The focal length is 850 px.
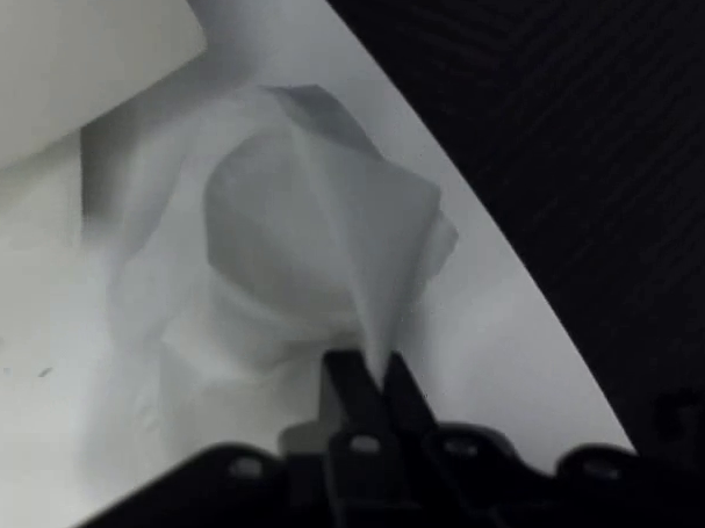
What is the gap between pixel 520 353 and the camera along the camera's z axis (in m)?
0.315

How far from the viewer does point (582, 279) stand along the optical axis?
122.8 cm

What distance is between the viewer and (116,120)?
254mm

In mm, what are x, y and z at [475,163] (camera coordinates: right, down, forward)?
(154, -129, 1159)

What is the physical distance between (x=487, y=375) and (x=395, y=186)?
15.2 cm

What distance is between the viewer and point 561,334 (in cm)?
32.2

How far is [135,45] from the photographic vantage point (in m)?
0.204

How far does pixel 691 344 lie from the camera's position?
1.292 meters

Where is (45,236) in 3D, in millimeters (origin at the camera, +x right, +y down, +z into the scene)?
(-89, -9, 240)

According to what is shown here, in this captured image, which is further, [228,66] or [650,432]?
[650,432]

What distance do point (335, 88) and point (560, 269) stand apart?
97.6 centimetres

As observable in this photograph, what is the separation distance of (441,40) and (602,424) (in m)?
0.866

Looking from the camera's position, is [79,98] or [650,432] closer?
[79,98]

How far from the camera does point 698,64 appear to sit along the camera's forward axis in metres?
1.257

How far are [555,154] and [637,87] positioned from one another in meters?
0.143

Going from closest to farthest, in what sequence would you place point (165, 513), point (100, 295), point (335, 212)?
point (165, 513)
point (335, 212)
point (100, 295)

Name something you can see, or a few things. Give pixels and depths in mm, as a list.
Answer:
- crumpled white tissue (316, 221): 171 mm

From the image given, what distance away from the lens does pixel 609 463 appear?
0.415 ft
